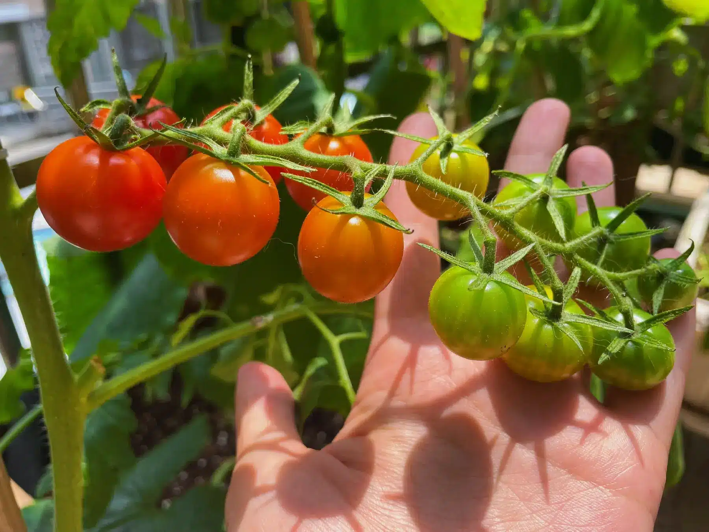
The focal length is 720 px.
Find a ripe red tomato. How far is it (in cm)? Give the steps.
Position in the image: (101, 194)
Opposite edges: (37, 180), (162, 209)
Span in pixels = sqrt((162 - 37)^2 + (209 - 180)^2) = 128 px
Physical span: about 3.0 cm
Depth = focal length * physical span / span in pixels = 720 * 3.0 / 128 = 16.9 cm
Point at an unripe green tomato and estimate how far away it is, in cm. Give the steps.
Position in the image: (476, 315)
Opposite edges: (431, 292), (519, 336)
Span in pixels = sqrt((519 - 431)^2 + (336 - 292)^2) = 98 px
Physical span: about 2.3 cm
Depth = focal length * physical span / span in pixels = 720 * 2.3 / 98 = 16.9 cm
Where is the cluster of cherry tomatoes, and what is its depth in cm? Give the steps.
Position in the image: (359, 244)
Opposite edges: (42, 164), (687, 304)
Span in pixels = sqrt((687 - 42)^2 + (304 - 164)^2) = 660 px
Physical span: about 15.6 cm
Depth = focal length * physical span / span in pixels = 720 * 15.6 / 660 = 17.0 cm
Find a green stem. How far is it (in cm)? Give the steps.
Position in the image: (209, 344)
Opposite edges: (90, 395), (364, 312)
Span in pixels = sqrt((364 - 90)^2 + (395 - 312)^2) = 286 px
Physical span: about 8.8 cm
Depth = focal length * physical span / span in pixels = 720 * 8.8 / 286 = 22.2 cm
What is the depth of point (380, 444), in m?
0.22
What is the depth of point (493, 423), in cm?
21.8
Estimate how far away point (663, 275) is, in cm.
20.5
